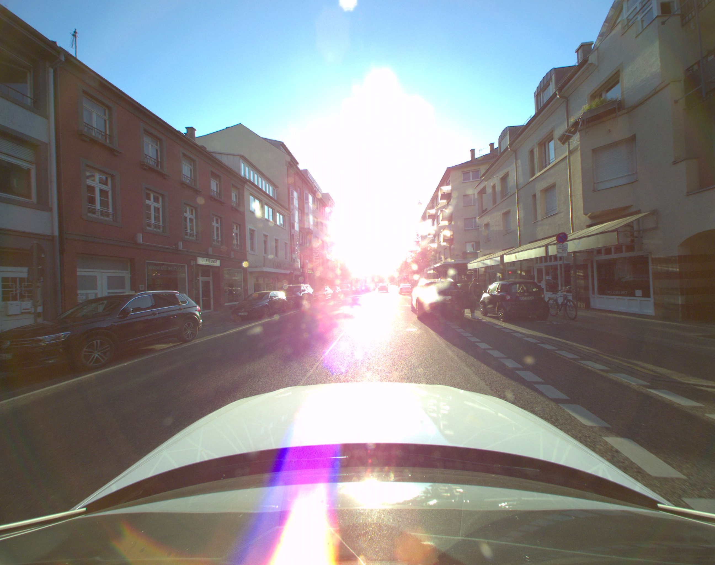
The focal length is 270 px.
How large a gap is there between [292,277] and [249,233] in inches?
211

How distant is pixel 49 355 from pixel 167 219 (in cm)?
1022

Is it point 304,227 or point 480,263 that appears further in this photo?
point 304,227

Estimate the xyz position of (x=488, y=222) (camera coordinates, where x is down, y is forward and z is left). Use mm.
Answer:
(-5145, 23962, -11308)

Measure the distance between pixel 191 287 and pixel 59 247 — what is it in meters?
6.20

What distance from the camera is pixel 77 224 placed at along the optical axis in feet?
31.3

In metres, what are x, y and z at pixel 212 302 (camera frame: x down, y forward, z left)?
(1.37, 17.50, 9.79)

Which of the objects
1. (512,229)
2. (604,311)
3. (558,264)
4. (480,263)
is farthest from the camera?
(480,263)

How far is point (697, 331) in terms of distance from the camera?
6.94 meters

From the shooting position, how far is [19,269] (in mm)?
8122

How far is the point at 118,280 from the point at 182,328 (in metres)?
5.74

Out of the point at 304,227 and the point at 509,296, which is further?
the point at 304,227

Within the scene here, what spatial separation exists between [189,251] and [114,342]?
32.2 feet

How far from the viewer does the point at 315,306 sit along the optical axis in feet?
68.5

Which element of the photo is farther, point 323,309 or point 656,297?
point 323,309

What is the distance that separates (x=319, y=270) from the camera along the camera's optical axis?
42787 mm

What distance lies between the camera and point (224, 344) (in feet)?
24.9

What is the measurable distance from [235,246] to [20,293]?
12.0 m

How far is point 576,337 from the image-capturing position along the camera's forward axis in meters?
6.98

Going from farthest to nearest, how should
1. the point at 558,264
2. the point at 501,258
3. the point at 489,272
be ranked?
the point at 489,272 > the point at 501,258 > the point at 558,264

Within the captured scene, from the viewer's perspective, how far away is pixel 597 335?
23.2 feet

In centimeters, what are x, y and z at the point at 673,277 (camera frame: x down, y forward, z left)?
(-10, 852, -990)

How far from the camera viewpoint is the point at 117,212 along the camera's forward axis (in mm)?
11053
